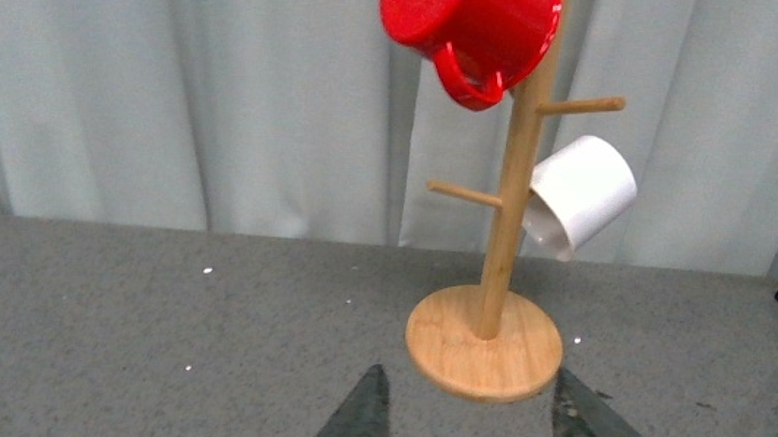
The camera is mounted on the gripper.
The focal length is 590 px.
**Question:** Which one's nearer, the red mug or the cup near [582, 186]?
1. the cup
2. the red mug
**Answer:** 2

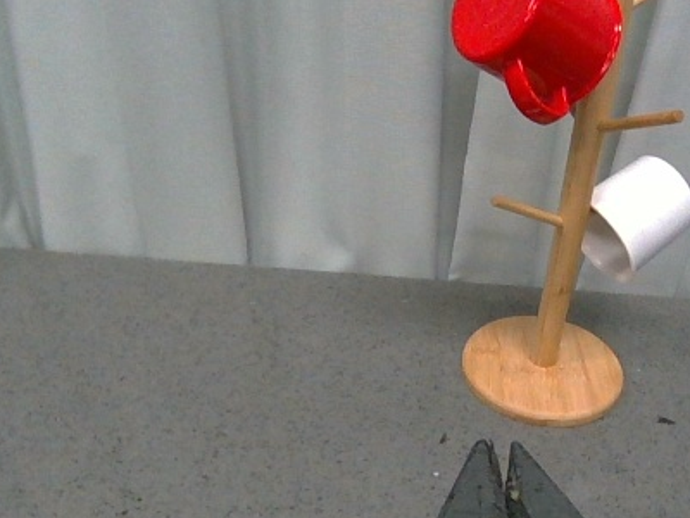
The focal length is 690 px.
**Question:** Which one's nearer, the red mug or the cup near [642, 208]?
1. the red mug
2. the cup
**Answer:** 1

